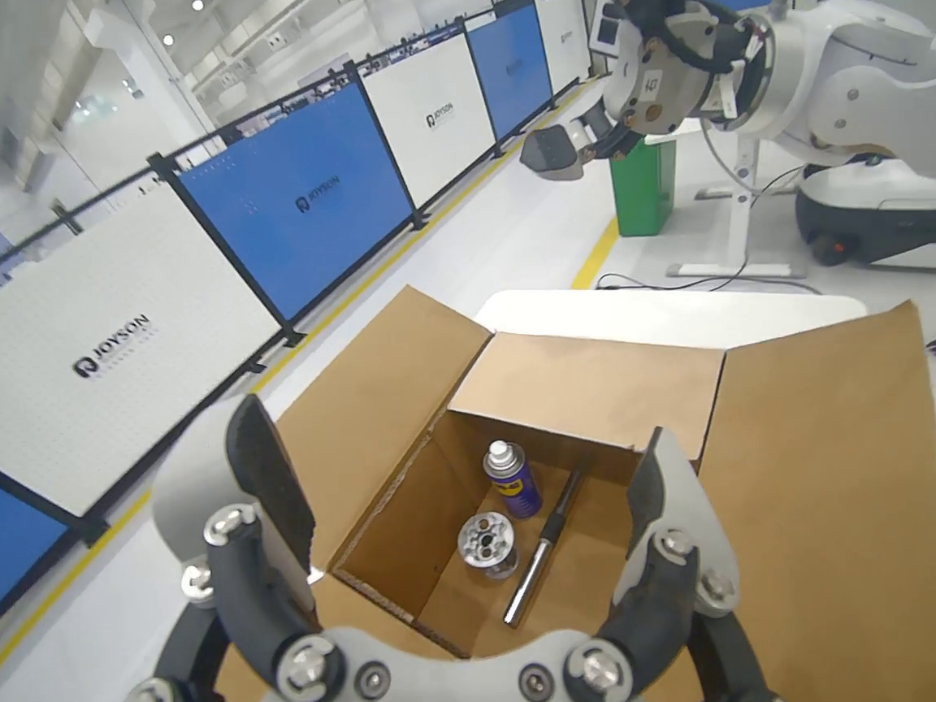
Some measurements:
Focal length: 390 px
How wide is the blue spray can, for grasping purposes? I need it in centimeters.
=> 4 cm.
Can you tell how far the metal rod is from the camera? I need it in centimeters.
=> 41 cm.
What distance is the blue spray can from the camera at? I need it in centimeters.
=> 40 cm.
